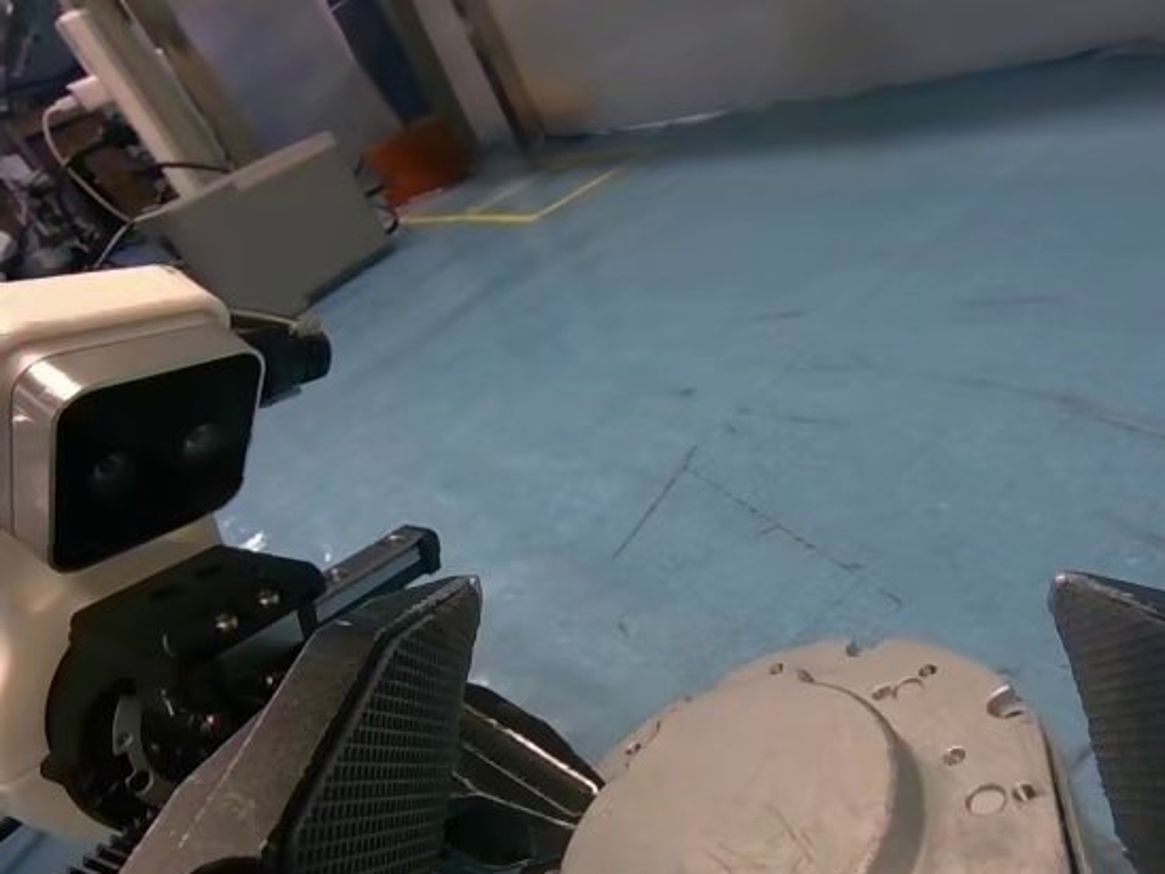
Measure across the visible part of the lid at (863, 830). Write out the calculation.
Actual span ≈ 7.2 cm
Edge pixels: (575, 830), (1078, 830)
Span in the image = 1078 − 575 = 503 px
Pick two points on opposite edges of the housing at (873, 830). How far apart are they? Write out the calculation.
Actual span ≈ 7.2 cm
Edge pixels: (575, 830), (1076, 830)
Span in the image = 1076 − 575 = 501 px
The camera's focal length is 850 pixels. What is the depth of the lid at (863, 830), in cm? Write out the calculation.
Depth = focal length × actual span ÷ span in the image = 850 × 7.2 ÷ 503 = 12.2 cm
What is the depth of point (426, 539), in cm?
20.5
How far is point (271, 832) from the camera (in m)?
0.060
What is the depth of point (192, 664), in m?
0.151
